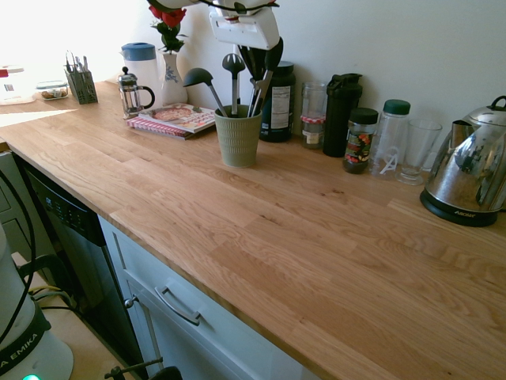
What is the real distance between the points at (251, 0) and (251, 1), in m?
0.005
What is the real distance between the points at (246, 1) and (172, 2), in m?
0.144
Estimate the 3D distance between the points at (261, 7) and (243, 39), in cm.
9.8
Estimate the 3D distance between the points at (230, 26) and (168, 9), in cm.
15.6
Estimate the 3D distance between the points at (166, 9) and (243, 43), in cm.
18.4
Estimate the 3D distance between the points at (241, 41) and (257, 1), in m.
0.117
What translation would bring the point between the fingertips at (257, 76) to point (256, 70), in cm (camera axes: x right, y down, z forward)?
-0.2, -0.5, -2.4
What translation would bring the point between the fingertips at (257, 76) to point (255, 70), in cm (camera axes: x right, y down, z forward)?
-0.4, -0.6, -2.7
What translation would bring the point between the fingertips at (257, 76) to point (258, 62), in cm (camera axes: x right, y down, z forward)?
0.4, -2.2, -3.3
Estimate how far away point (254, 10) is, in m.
0.628
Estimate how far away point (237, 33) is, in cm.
72.4
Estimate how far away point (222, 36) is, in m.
0.774
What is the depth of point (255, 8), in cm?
62.7
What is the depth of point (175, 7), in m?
0.623
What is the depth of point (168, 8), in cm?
62.6
